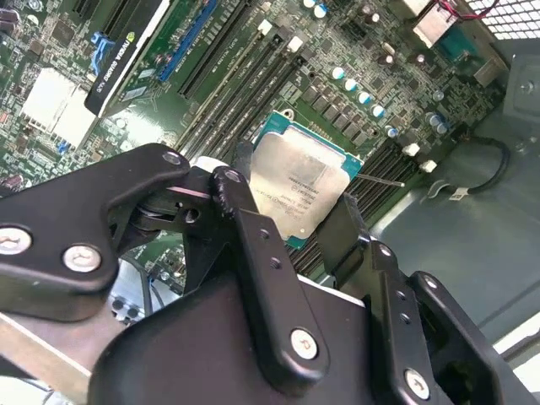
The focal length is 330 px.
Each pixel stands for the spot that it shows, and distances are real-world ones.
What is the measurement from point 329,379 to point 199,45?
0.227 meters

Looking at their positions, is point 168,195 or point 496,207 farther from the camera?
point 496,207

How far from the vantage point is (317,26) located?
0.745 ft

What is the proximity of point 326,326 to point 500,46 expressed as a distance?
21.8 centimetres

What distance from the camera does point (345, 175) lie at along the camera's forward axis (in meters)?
0.140

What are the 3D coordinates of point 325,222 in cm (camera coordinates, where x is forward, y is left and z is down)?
(15.0, -2.5, 1.0)

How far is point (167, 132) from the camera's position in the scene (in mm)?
255

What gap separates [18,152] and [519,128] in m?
0.354

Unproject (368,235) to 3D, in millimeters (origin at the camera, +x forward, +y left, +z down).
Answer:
(127, -38, 13)

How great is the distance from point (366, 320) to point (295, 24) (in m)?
0.206

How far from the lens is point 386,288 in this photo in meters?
0.094

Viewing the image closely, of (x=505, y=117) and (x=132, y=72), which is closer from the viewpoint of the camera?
(x=132, y=72)

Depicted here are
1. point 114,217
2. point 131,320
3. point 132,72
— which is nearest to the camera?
point 114,217

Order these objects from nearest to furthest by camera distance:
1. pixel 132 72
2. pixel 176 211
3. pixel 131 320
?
pixel 176 211 < pixel 132 72 < pixel 131 320

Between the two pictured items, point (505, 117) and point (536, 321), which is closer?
point (536, 321)

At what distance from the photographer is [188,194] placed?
102 millimetres

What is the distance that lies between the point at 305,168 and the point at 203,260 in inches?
2.36

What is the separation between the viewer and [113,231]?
85 millimetres

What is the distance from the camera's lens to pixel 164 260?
0.302 m

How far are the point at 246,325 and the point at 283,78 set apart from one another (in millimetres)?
206

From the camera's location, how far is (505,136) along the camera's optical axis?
225 millimetres

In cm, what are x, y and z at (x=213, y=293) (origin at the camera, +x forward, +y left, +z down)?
(7.2, 1.2, 2.0)

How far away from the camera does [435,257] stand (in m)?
0.219
